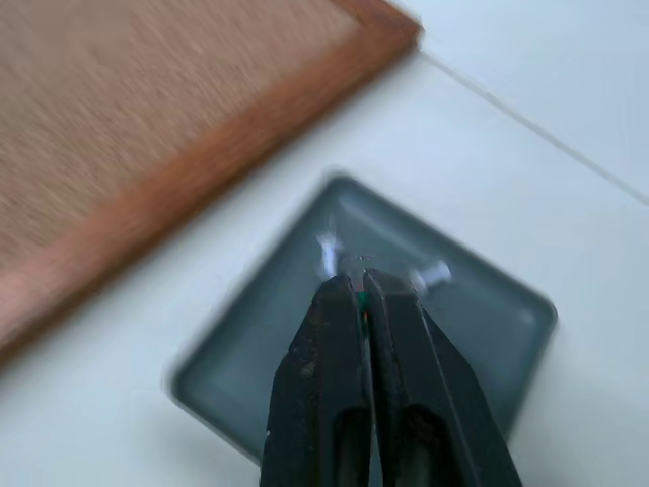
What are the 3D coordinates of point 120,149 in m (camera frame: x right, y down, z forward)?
(-0.067, -0.032, 0.135)

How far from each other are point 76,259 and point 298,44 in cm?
11.7

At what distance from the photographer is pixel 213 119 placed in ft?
0.47

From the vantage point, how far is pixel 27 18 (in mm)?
151

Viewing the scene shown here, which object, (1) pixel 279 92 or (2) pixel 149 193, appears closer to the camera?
(2) pixel 149 193

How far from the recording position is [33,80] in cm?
14.1

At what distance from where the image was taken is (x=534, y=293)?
0.483 feet

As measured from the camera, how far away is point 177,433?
0.12 metres

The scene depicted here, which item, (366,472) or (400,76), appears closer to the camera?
(366,472)

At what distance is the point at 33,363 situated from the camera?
12.1 cm

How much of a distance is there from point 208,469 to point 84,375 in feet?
0.16

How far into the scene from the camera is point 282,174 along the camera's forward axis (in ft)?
0.52

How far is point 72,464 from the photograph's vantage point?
0.11m

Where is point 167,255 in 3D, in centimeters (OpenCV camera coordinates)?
(-5.3, 0.4, 14.0)

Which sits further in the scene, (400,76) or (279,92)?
(400,76)

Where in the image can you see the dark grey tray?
(275, 355)

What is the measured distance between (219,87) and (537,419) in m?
0.16

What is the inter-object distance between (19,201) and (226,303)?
0.235 feet
